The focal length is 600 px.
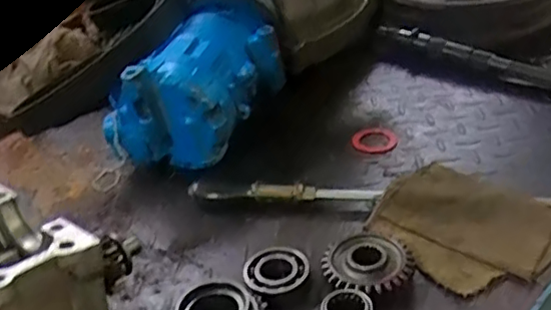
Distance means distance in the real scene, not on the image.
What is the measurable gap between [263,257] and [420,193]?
153mm

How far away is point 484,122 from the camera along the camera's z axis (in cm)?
64.1

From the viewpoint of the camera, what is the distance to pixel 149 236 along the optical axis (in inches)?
20.89

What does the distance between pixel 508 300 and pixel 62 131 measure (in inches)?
20.18

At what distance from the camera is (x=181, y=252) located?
50.8 cm

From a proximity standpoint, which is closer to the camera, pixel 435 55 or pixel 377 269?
pixel 377 269

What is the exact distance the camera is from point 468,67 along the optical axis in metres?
0.735

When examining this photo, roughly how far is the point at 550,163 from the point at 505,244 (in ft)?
0.502

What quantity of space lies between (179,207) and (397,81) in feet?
1.030

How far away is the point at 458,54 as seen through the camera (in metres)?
0.739

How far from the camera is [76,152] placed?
0.653m

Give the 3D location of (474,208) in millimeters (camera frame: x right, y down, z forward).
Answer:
(168, 45, 502)

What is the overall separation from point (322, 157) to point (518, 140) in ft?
0.644

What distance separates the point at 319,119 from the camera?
2.175ft

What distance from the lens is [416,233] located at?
48.9 centimetres

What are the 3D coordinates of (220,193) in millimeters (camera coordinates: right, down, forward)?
(-50, 35, 558)

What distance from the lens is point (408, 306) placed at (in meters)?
0.430

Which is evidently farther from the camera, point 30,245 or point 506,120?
point 506,120

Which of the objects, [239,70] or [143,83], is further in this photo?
[239,70]

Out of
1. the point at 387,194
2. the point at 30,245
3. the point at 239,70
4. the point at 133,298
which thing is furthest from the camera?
the point at 239,70

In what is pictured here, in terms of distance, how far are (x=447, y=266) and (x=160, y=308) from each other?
0.218m

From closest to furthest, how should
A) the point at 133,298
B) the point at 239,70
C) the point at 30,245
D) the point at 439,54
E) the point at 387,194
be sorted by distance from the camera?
the point at 30,245 → the point at 133,298 → the point at 387,194 → the point at 239,70 → the point at 439,54

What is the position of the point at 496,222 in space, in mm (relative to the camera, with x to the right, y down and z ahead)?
(180, 55, 485)
